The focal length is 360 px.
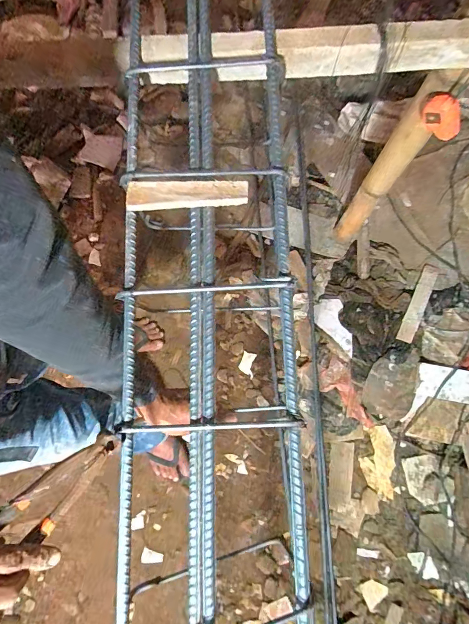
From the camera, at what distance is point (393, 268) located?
1.170m

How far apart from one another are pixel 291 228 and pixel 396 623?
129.3cm

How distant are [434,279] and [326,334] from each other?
1.261 ft

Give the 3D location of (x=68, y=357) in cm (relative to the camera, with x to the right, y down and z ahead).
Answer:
(-17.8, 4.9, 38.7)

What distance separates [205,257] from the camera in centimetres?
42.7

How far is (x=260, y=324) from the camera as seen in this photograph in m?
1.259

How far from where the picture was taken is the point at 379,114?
1209 mm

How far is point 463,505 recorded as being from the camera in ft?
3.588

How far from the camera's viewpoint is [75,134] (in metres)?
1.414

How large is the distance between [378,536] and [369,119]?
1345 millimetres

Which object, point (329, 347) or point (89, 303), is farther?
point (329, 347)

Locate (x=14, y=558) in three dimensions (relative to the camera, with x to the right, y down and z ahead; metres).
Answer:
(-0.188, 0.211, 0.308)

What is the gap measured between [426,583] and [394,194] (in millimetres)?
1199

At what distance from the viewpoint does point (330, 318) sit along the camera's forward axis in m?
1.195

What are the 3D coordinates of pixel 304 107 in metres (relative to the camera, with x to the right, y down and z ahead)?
(0.279, -0.821, 1.443)

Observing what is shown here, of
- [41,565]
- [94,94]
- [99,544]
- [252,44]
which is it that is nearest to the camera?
[41,565]

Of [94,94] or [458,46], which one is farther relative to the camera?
[94,94]

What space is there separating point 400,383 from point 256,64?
3.191 feet

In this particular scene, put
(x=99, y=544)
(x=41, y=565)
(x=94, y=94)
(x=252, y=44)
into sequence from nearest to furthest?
(x=41, y=565) → (x=252, y=44) → (x=99, y=544) → (x=94, y=94)

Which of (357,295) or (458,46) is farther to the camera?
(357,295)

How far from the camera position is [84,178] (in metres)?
1.386

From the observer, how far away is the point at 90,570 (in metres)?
1.050

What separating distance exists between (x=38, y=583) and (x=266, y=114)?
172.2 centimetres
